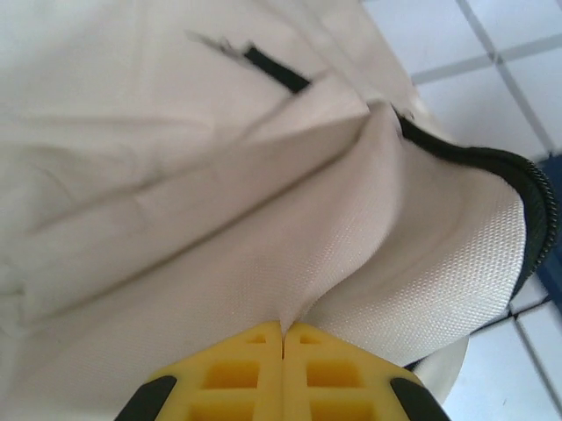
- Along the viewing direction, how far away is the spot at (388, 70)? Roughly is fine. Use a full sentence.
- From the viewpoint of this photo, the spot at (388, 70) is 11 in away.
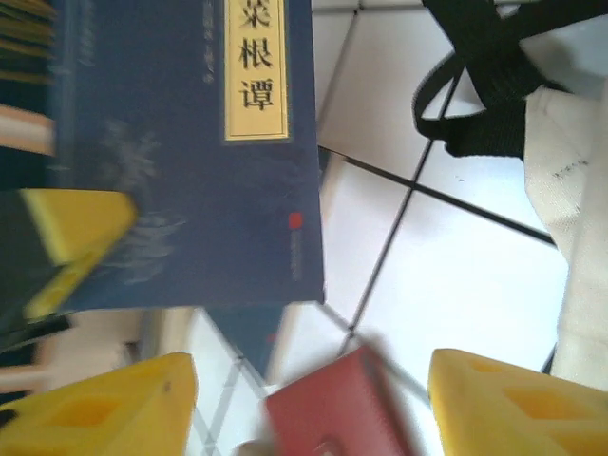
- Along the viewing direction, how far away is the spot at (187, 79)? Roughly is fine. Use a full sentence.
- From the viewpoint of this photo, the spot at (187, 79) is 7 in away.
